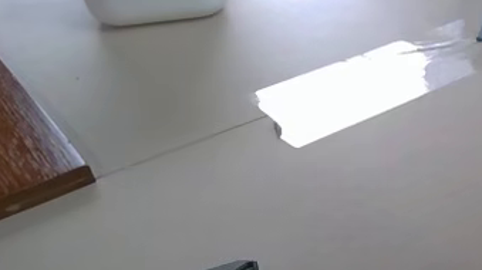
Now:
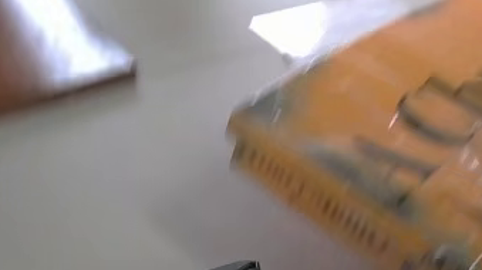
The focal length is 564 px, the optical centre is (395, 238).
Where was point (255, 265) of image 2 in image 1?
on the gripper
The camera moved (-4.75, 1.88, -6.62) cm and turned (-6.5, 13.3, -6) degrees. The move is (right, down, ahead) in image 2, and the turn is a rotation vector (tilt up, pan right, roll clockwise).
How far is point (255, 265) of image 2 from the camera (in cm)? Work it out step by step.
Same point in image 1: it moves with the camera, so can't triangulate
Estimated depth ~ 10.1 cm
